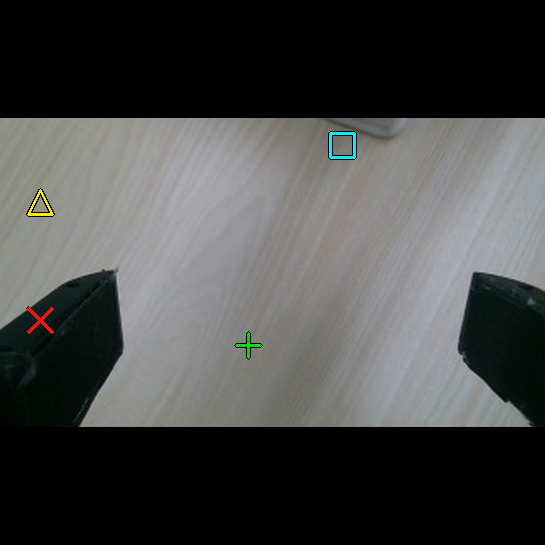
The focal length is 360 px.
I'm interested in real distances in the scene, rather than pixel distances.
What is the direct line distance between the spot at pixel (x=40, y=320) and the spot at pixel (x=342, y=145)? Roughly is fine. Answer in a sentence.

My estimate is 22 cm.

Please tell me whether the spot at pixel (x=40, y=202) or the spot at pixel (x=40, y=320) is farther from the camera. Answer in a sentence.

I think the spot at pixel (x=40, y=202).

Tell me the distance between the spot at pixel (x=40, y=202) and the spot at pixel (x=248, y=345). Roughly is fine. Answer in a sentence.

It comes to 20 cm.

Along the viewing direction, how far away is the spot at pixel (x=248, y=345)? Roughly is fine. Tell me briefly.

Maybe 23 cm.

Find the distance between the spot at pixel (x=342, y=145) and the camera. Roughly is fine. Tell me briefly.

24 cm.

